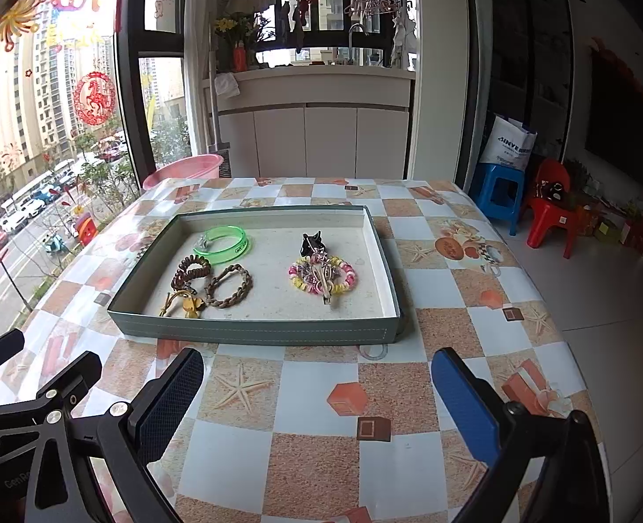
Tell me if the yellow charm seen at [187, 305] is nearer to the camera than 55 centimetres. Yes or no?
yes
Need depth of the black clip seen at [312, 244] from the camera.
I'd say 32.3 centimetres.
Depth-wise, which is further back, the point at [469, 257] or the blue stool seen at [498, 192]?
My answer is the blue stool seen at [498, 192].
